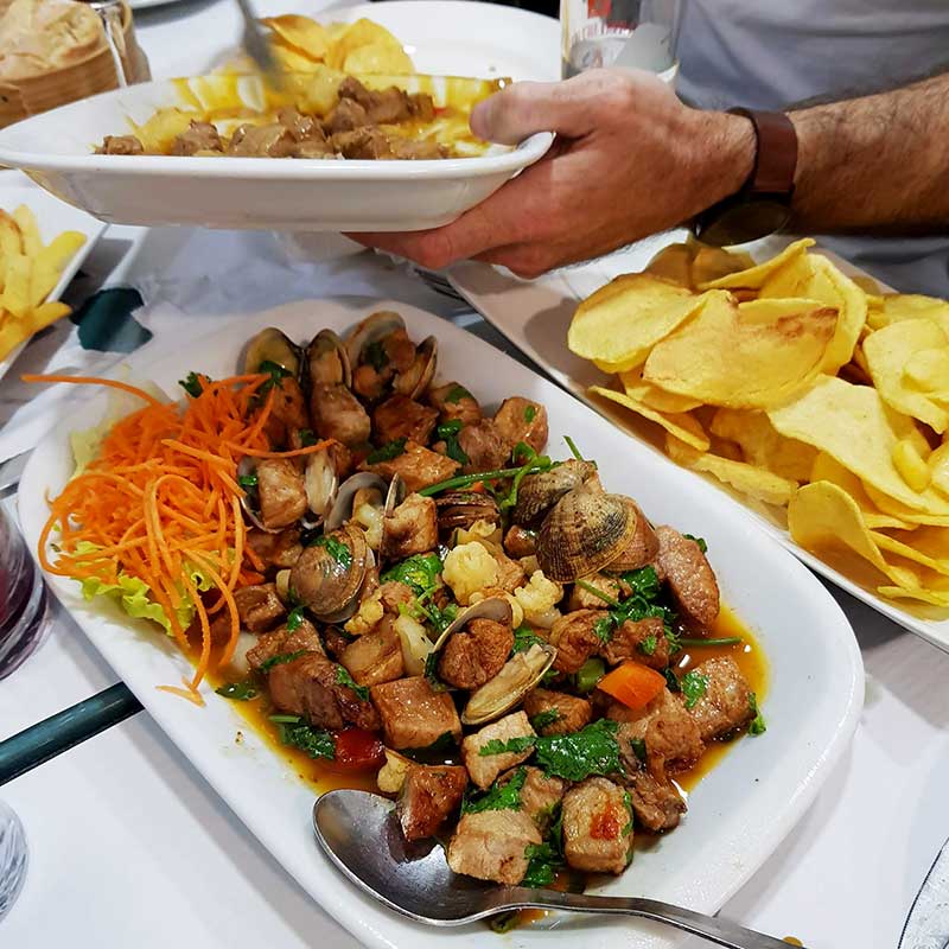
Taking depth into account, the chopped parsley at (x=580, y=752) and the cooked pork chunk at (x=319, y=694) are 90 mm apart.
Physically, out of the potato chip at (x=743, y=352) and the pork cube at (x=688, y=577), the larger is the potato chip.
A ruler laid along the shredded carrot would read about 114 mm.
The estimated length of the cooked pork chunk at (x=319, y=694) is 41 mm.
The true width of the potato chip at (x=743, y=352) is 47 mm.
